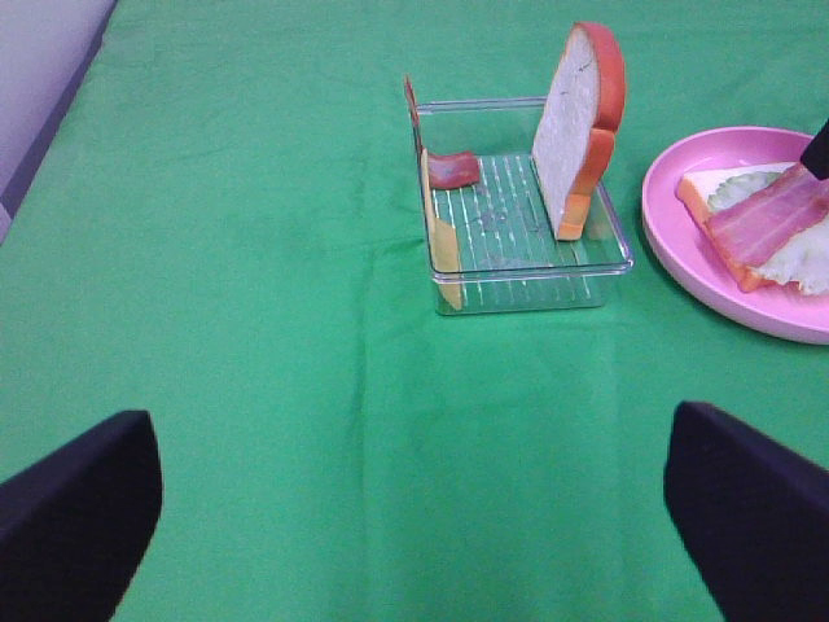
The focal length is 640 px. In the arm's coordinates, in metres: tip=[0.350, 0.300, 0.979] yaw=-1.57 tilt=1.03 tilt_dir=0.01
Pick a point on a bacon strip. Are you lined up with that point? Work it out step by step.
Bacon strip: at (753, 230)
Going straight down, the gripper lands: below the picture
Gap right in the picture ≈ 0.244 m
Gap up in the picture ≈ 0.263 m
Picture right, in the arm's axes = (cos(yaw), sin(yaw)) = (cos(-1.57), sin(-1.57)) = (0.001, -1.000)
Picture up, in the arm's axes = (-sin(yaw), cos(yaw)) = (1.000, 0.001)
Move = gap right × picture right + gap up × picture up = 0.244 × (0.001, -1.000) + 0.263 × (1.000, 0.001) = (0.263, -0.244) m
Goal = tip + move = (0.350, 0.300) + (0.263, -0.244) = (0.613, 0.056) m
Distance to move = √(0.263² + (-0.244)²) = 0.359 m
Lined up (within 0.02 m)? 0.359 ≥ 0.02, so no
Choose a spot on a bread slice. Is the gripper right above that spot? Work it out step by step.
Bread slice: at (574, 141)
Going straight down, the gripper lands: below the picture
Gap right in the picture ≈ 0.115 m
Gap up in the picture ≈ 0.302 m
Picture right, in the arm's axes = (cos(yaw), sin(yaw)) = (cos(-1.57), sin(-1.57)) = (0.001, -1.000)
Picture up, in the arm's axes = (-sin(yaw), cos(yaw)) = (1.000, 0.001)
Move = gap right × picture right + gap up × picture up = 0.115 × (0.001, -1.000) + 0.302 × (1.000, 0.001) = (0.302, -0.115) m
Goal = tip + move = (0.350, 0.300) + (0.302, -0.115) = (0.652, 0.185) m
Distance to move = √(0.302² + (-0.115)²) = 0.323 m
Lined up (within 0.02 m)? 0.323 ≥ 0.02, so no
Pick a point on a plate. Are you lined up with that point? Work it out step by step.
Plate: at (779, 311)
Going straight down, the gripper lands: below the picture
Gap right in the picture ≈ 0.253 m
Gap up in the picture ≈ 0.207 m
Picture right, in the arm's axes = (cos(yaw), sin(yaw)) = (cos(-1.57), sin(-1.57)) = (0.001, -1.000)
Picture up, in the arm's axes = (-sin(yaw), cos(yaw)) = (1.000, 0.001)
Move = gap right × picture right + gap up × picture up = 0.253 × (0.001, -1.000) + 0.207 × (1.000, 0.001) = (0.207, -0.253) m
Goal = tip + move = (0.350, 0.300) + (0.207, -0.253) = (0.557, 0.047) m
Distance to move = √(0.207² + (-0.253)²) = 0.327 m
Lined up (within 0.02 m)? 0.327 ≥ 0.02, so no
